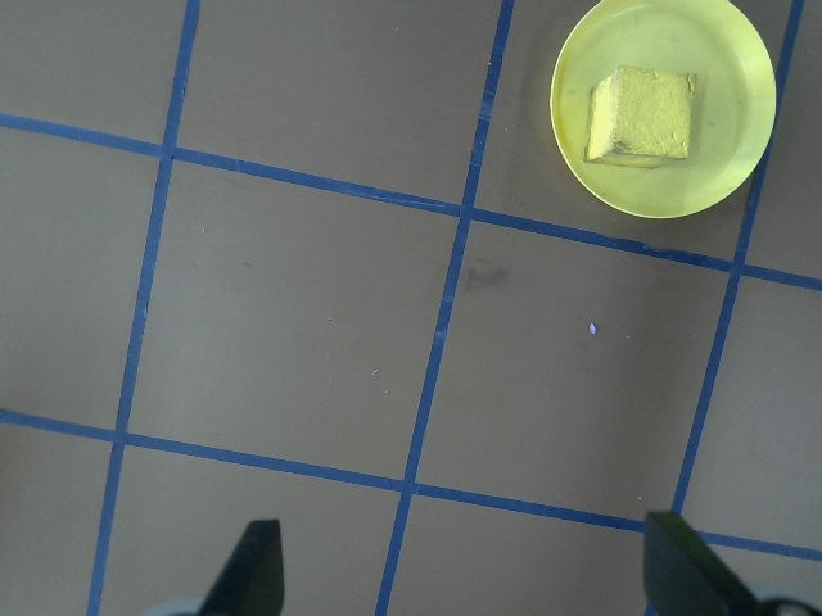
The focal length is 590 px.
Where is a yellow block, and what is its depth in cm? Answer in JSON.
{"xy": [641, 116], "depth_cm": 42.6}
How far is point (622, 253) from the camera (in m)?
0.50
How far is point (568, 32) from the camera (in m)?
0.48
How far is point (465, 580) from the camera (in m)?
0.52
